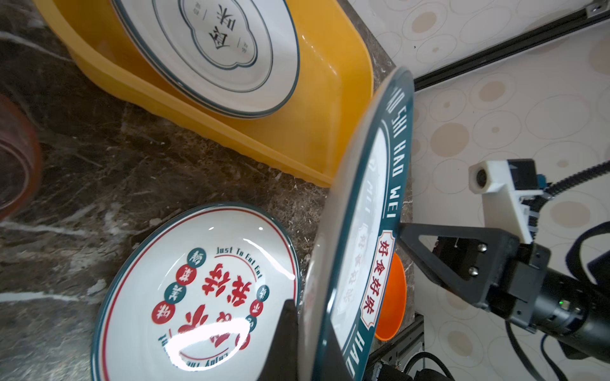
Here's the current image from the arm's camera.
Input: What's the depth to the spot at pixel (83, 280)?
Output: 164 mm.
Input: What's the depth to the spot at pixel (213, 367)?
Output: 218 mm.
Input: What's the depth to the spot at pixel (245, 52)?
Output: 261 mm.
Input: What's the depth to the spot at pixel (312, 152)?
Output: 352 mm.
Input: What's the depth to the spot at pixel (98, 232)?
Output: 171 mm.
